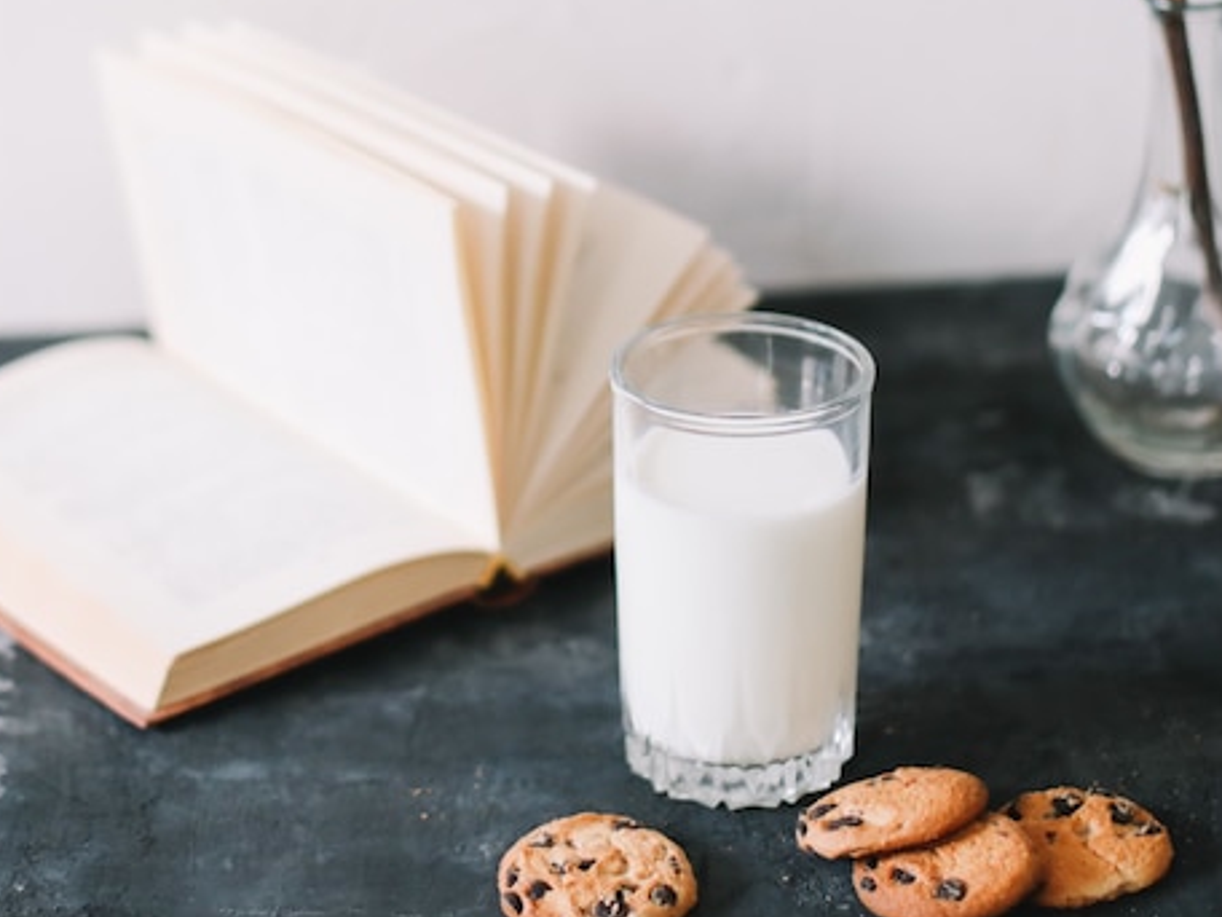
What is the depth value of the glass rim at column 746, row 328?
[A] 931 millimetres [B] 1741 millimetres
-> A
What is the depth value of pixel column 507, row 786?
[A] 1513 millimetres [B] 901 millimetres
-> B
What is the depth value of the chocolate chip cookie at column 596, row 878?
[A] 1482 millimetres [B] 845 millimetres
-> B
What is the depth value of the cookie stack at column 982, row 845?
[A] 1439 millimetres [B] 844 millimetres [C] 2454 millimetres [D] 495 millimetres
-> B
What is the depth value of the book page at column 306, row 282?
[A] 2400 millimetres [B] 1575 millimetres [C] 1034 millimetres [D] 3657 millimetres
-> C
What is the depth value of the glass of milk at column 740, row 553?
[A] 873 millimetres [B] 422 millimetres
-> A
